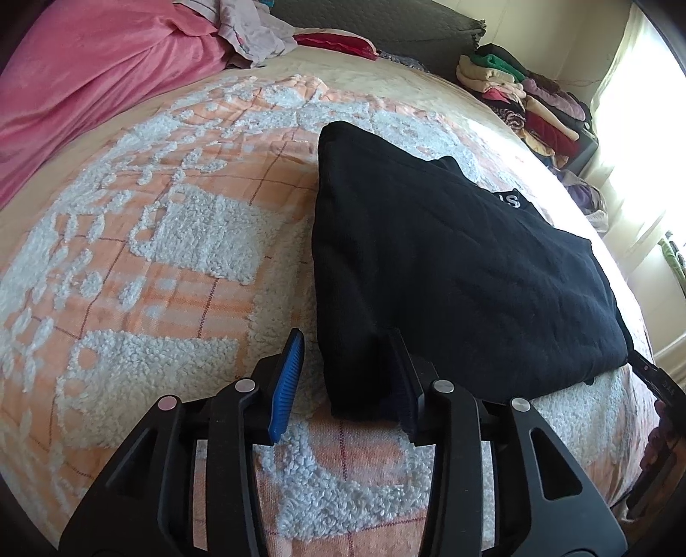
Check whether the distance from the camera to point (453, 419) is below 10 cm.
yes
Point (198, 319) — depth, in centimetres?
12.1
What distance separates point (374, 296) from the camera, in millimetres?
129
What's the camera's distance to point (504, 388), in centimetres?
12.5
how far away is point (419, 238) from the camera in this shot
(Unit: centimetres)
15.3
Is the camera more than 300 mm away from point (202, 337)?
no
